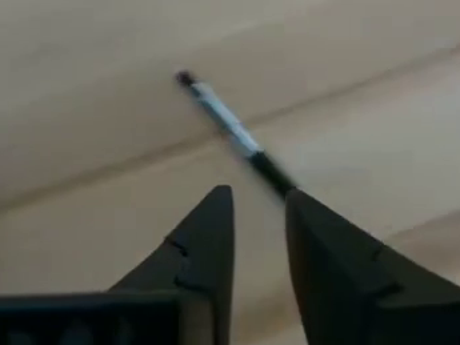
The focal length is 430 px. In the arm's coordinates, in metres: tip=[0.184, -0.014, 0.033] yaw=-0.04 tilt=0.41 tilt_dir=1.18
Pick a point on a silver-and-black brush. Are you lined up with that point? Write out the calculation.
Silver-and-black brush: at (227, 124)
Spot straight below the gripper: (238, 190)
Offset right in the picture ≈ -0.004 m
Offset up in the picture ≈ 0.023 m
Picture right, in the arm's axes = (cos(yaw), sin(yaw)) = (cos(-0.04), sin(-0.04)) = (0.999, -0.040)
Picture up, in the arm's axes = (-sin(yaw), cos(yaw)) = (0.040, 0.999)
Move = offset right × picture right + offset up × picture up = -0.004 × (0.999, -0.040) + 0.023 × (0.040, 0.999) = (-0.003, 0.023) m
New position = tip + move = (0.184, -0.014) + (-0.003, 0.023) = (0.181, 0.009) m
Distance to move = √((-0.003)² + 0.023²) = 0.023 m
Lined up (within 0.02 m)? 0.023 ≥ 0.02, so no
